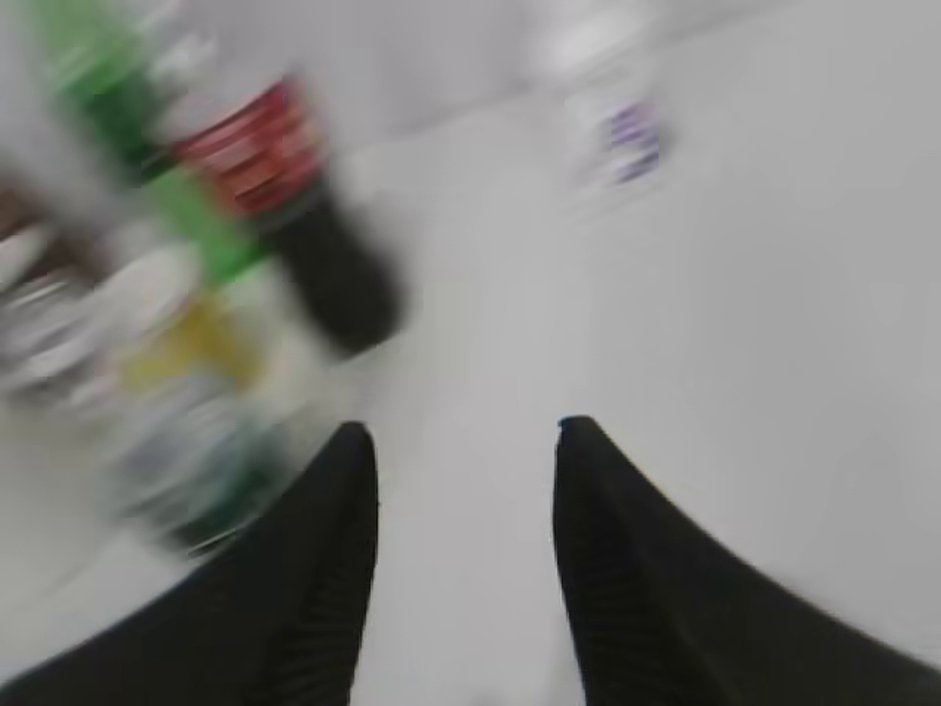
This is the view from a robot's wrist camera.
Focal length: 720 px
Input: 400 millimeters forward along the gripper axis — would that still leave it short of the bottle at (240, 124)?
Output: nope
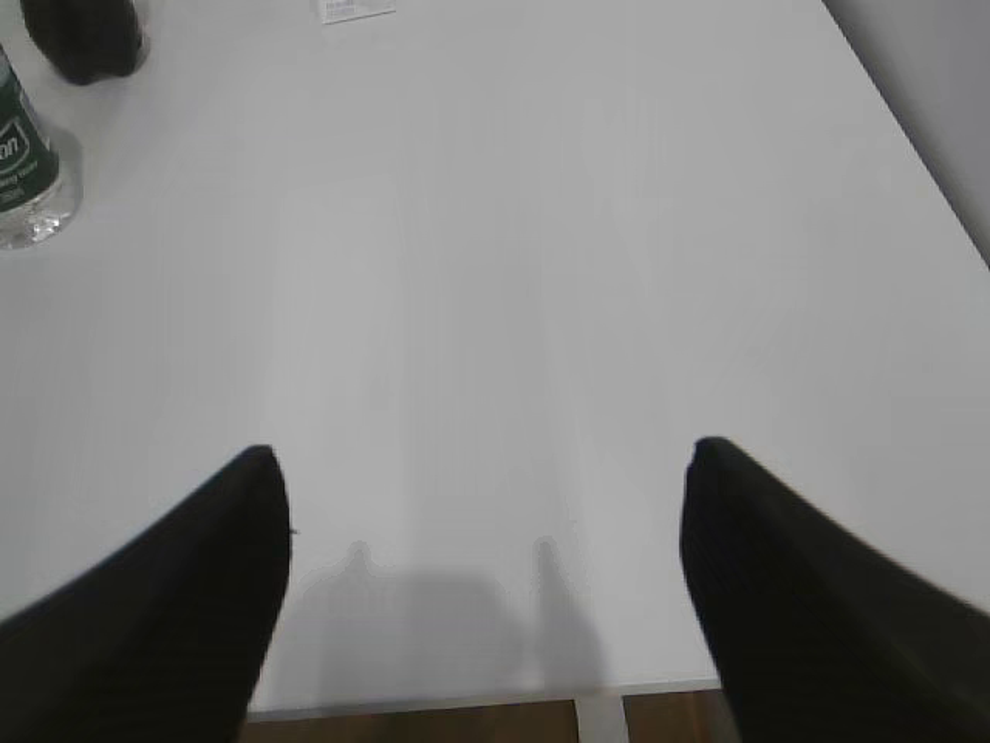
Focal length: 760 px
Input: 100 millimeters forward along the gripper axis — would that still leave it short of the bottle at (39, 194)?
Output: yep
